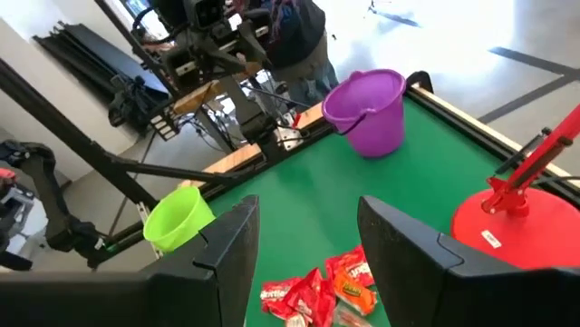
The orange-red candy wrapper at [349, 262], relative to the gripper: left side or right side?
Right
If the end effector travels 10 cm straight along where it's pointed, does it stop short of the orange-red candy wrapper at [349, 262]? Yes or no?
Yes
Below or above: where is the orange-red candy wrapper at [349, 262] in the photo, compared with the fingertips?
Below
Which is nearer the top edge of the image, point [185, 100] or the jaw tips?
Point [185, 100]
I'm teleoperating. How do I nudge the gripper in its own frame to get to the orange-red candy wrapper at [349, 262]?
Right 8.6 cm, down 25.7 cm and forward 28.9 cm
